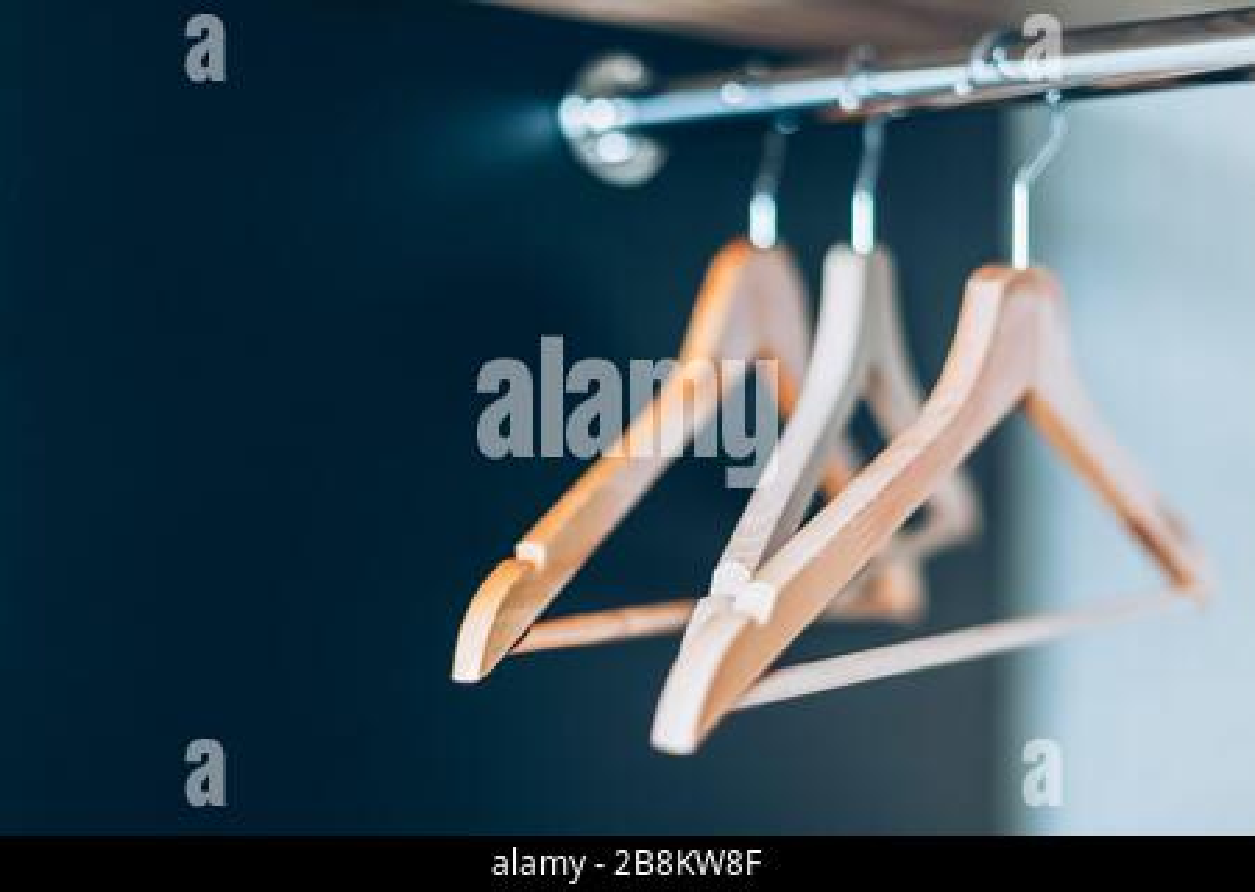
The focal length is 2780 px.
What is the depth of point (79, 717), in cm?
109.1
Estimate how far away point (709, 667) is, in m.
0.936
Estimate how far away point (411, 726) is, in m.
1.223
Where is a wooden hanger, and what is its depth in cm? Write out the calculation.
Pixel: (899, 486)
Endpoints: (653, 742), (1083, 391)
Apparent size = sqrt((1083 - 653)^2 + (742 - 391)^2) = 555 px
True size ≈ 20.6 cm
Depth = focal length * true size / apparent size = 2780 * 20.6 / 555 = 103.2 cm
